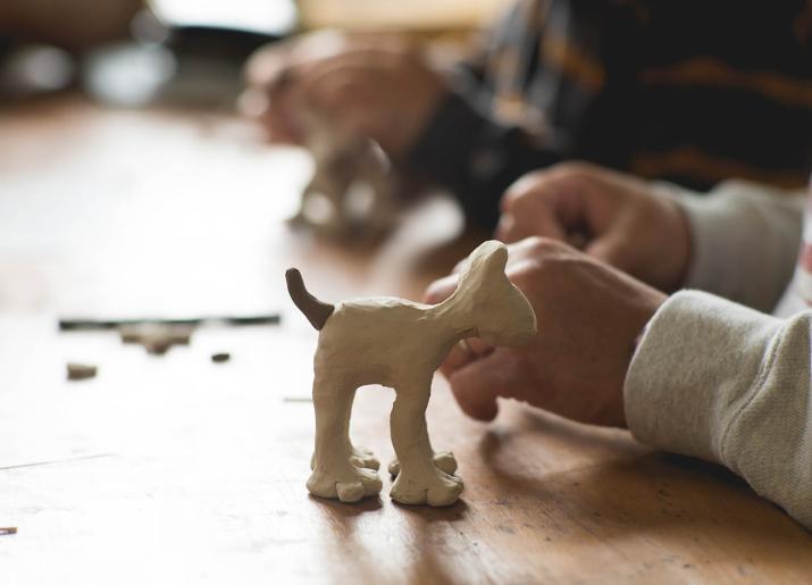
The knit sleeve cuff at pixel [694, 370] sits 70.6 cm from the camera.
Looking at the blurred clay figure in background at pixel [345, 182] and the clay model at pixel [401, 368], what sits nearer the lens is the clay model.
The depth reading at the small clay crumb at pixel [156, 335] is 87.0 cm.
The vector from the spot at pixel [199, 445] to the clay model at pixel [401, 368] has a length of 12.0 cm.
